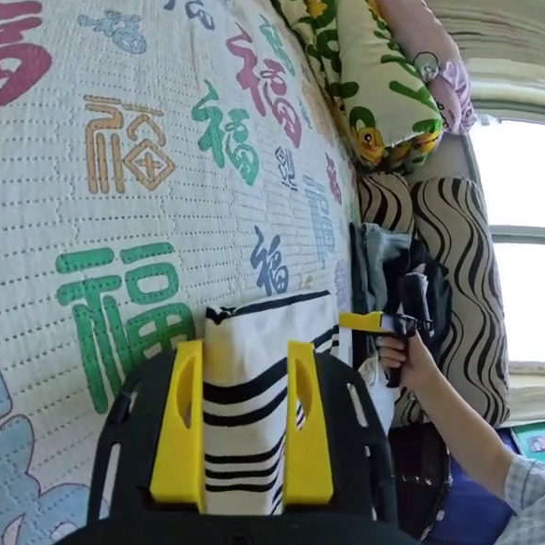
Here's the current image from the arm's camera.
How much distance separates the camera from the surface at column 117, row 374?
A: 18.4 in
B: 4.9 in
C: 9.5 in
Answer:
B
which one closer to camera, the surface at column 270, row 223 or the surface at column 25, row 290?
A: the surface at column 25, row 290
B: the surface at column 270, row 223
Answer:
A
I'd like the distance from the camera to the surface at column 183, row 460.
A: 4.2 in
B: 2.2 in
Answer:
B
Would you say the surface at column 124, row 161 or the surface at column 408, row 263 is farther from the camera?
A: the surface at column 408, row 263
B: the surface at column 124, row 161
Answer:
A
